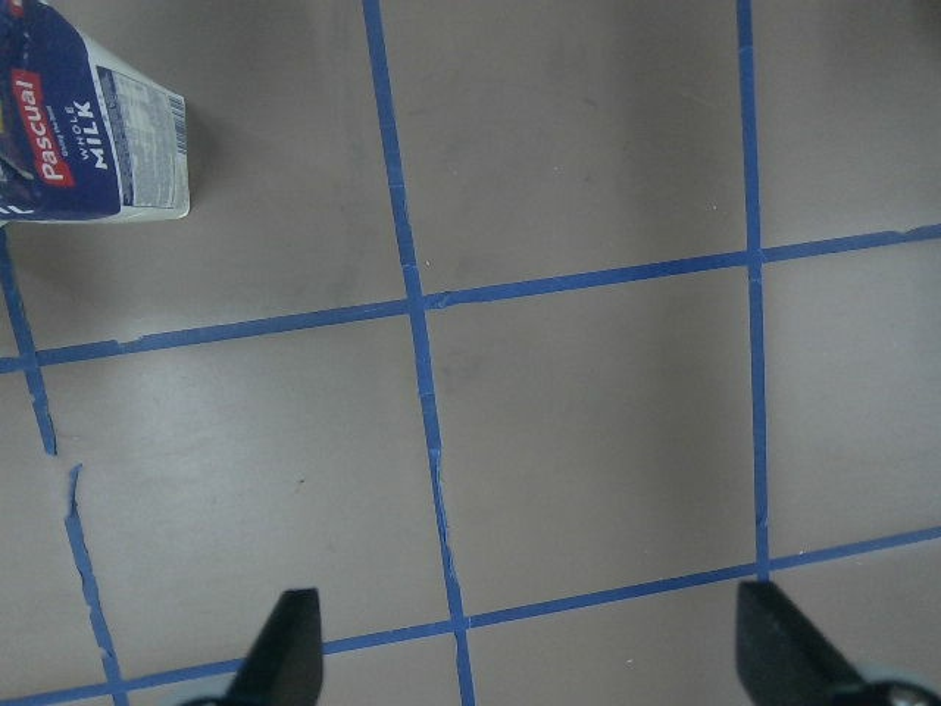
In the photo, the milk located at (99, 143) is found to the left of the gripper.
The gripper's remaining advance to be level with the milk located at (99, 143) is 0.15m.
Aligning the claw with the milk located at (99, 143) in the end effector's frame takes 0.18m left and 0.13m up.
